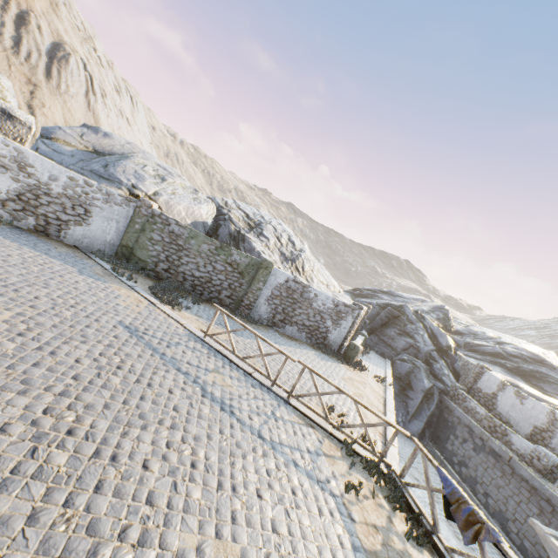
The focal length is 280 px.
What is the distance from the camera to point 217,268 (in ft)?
45.7

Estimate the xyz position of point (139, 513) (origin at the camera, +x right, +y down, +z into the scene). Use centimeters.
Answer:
(-186, 312, 371)

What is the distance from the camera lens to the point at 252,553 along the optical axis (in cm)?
392

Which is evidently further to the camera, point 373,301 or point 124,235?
point 373,301

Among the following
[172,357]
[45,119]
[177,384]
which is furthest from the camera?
[45,119]

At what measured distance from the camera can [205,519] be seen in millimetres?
4051

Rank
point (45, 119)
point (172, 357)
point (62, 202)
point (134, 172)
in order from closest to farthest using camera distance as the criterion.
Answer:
point (172, 357), point (62, 202), point (134, 172), point (45, 119)

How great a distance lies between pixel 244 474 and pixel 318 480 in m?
1.79

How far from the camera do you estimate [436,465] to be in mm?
6410

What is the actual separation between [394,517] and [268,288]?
10242mm

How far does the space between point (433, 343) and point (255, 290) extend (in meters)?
16.9

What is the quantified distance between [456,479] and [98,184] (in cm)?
2372

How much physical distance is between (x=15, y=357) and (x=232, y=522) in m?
4.80

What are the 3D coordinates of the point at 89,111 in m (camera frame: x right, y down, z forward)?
(-22.24, -19.68, 32.72)

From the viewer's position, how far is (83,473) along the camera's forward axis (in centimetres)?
384

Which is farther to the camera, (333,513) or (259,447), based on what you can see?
(259,447)

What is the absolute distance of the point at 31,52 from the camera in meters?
28.3

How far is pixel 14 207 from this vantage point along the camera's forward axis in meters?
11.1

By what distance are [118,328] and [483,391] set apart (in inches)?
860

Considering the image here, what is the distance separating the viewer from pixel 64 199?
38.4 feet

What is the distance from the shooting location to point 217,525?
405 cm

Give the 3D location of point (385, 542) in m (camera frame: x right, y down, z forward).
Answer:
(1.99, 4.92, 5.21)

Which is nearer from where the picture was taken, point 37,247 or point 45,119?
point 37,247
